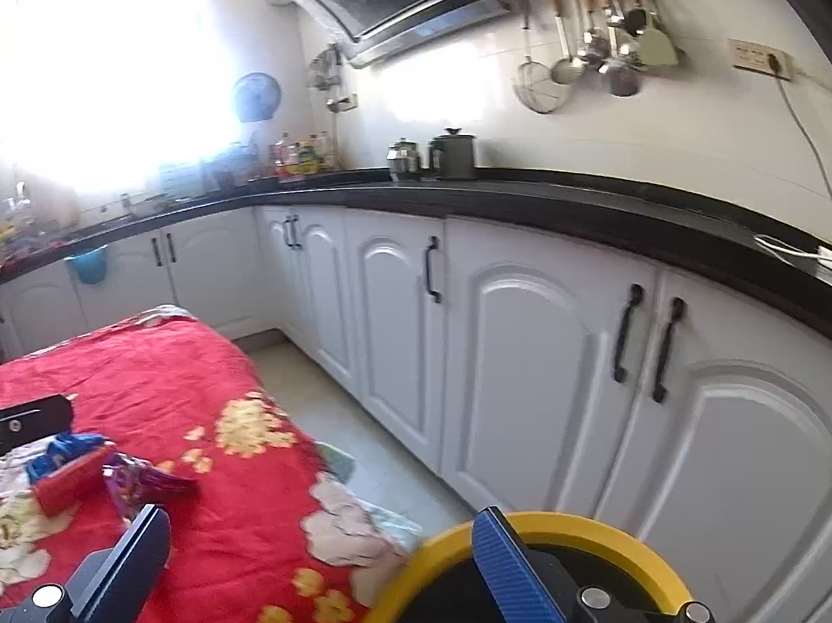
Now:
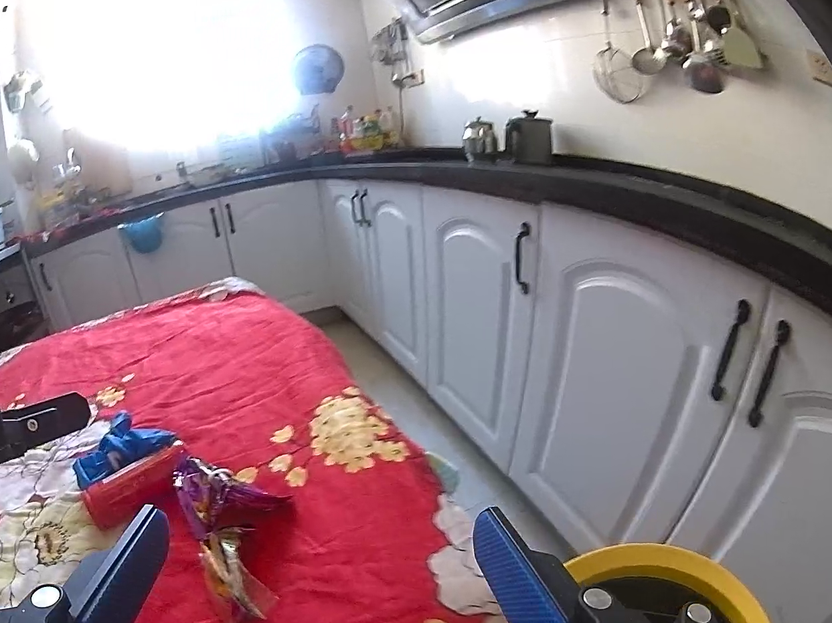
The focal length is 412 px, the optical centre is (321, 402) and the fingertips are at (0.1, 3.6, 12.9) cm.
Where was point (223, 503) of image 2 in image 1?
[142, 486]
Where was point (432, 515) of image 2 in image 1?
[309, 487]
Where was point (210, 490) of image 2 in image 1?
[132, 477]
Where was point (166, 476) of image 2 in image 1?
[99, 469]
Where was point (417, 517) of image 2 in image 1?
[296, 489]
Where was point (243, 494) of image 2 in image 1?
[157, 477]
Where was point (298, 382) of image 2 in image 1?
[211, 390]
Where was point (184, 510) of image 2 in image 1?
[112, 495]
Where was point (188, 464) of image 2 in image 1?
[116, 459]
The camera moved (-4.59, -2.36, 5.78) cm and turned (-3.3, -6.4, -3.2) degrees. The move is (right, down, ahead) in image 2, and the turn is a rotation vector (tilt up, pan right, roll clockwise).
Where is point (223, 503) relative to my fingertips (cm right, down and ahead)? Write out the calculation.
In image 1: (142, 486)
Lens distortion: too large to triangulate
Depth ≈ 26.4 cm
Right of the camera ≈ -6.5 cm
Down from the camera ≈ 6.7 cm
From the fingertips = (right, down, depth) − fingertips = (-6.5, 6.7, 26.4) − (0.1, 3.6, 12.9) = (-6.6, 3.1, 13.5) cm
Would closing now pinch that exact spot? no
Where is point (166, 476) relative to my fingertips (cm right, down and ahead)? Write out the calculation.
In image 1: (99, 469)
Lens distortion: too large to triangulate
Depth ≈ 28.2 cm
Right of the camera ≈ -11.3 cm
Down from the camera ≈ 5.5 cm
From the fingertips = (right, down, depth) − fingertips = (-11.3, 5.5, 28.2) − (0.1, 3.6, 12.9) = (-11.4, 1.9, 15.3) cm
Would closing now pinch that exact spot? no
